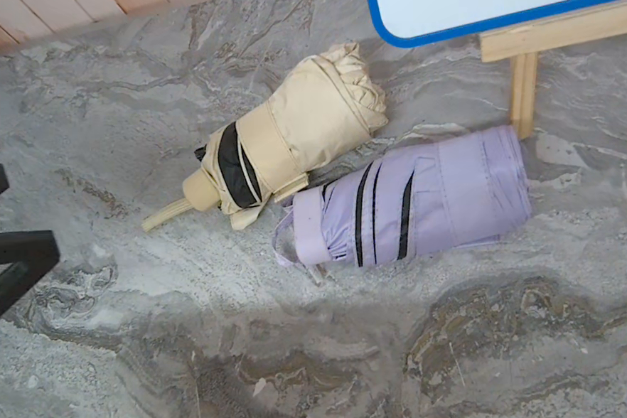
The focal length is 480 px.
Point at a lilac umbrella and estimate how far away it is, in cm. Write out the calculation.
Pixel: (441, 195)
Edges: (387, 153), (409, 256)
Span in the image = √((409 - 387)² + (256 - 153)²) = 105 px
Real span ≈ 6.7 cm
Distance = focal length · real span / span in the image = 480 · 6.7 / 105 = 30.6 cm
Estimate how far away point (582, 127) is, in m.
0.33
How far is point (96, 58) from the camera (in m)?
0.56
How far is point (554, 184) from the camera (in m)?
0.32
